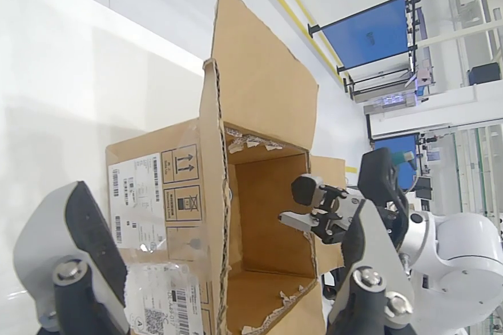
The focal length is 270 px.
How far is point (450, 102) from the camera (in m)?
4.532
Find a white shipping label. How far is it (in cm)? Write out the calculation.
Pixel: (147, 234)
Endpoints: (133, 159), (140, 249)
Apparent size = sqrt((140 - 133)^2 + (249 - 159)^2) = 90 px
Real size ≈ 9.9 cm
Distance from the camera = focal length * real size / apparent size = 270 * 9.9 / 90 = 29.7 cm
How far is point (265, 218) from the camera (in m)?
0.513
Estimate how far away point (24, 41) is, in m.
0.277
